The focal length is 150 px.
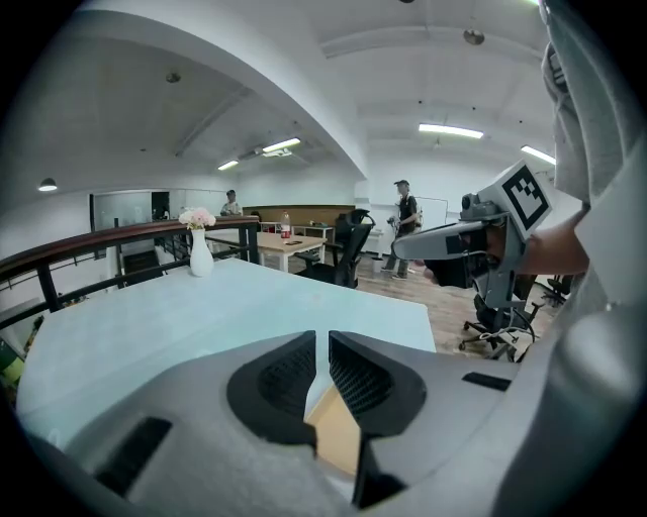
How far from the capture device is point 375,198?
3.931m

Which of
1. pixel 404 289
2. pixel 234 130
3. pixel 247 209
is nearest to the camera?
pixel 404 289

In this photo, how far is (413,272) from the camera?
3109 millimetres

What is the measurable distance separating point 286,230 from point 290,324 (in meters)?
1.172

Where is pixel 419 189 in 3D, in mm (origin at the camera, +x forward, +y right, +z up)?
(3414, 2526, 1812)

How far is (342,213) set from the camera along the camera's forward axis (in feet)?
14.657

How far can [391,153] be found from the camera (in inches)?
136.92

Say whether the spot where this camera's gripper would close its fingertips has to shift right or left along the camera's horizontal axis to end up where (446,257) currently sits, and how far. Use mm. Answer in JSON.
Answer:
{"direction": "right", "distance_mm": 120}

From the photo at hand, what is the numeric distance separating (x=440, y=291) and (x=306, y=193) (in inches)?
177.27

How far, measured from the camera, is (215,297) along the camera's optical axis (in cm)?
42.6

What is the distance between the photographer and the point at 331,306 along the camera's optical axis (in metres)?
0.446

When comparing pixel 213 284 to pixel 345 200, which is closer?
pixel 213 284

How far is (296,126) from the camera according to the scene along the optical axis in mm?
3069

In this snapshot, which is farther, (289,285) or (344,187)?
(344,187)

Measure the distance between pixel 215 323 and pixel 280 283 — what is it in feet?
0.934

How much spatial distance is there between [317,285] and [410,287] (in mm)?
2445

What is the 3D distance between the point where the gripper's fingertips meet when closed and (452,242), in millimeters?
141

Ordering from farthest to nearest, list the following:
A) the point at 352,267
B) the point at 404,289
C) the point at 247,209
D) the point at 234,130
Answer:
the point at 247,209, the point at 234,130, the point at 404,289, the point at 352,267

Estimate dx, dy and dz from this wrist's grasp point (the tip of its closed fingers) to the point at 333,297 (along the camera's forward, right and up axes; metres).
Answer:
(0.387, 0.028, -0.076)

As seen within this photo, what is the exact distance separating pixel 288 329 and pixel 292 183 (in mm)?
5368

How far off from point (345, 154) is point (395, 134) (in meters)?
2.179

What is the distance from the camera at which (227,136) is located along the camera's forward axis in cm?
317.6

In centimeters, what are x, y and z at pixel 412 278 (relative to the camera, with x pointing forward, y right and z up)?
(280.4, 182.2, -40.0)

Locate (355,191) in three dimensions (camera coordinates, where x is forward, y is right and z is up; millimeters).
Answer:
(4038, 924, 1887)

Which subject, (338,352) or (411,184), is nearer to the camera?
(338,352)

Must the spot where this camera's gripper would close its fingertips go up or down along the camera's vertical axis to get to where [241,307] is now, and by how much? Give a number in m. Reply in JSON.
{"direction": "down", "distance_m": 0.088}

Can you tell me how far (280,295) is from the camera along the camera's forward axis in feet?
1.595
